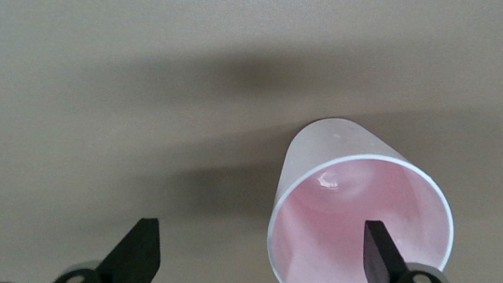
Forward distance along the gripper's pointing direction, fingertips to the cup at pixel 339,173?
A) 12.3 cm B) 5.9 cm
B) 5.9 cm

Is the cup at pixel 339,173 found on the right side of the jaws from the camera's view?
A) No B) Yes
B) Yes

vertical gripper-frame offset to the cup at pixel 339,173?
up: 0.8 cm

